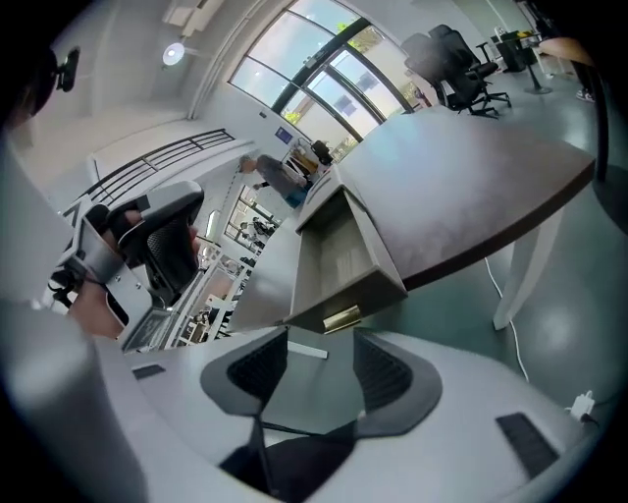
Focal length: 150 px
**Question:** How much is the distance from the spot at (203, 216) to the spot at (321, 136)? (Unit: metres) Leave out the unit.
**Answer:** 4.10

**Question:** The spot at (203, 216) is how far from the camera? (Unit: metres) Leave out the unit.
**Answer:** 3.72

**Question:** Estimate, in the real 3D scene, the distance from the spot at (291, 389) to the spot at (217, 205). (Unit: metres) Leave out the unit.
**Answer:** 5.31

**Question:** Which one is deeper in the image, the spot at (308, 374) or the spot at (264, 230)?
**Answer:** spot at (264, 230)

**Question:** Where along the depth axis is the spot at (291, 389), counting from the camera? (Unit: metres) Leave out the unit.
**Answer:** 1.11

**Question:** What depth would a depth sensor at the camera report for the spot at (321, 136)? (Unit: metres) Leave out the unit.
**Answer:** 3.47

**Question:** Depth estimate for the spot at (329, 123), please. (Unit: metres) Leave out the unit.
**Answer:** 3.20

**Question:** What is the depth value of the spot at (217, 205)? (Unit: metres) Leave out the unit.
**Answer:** 4.31

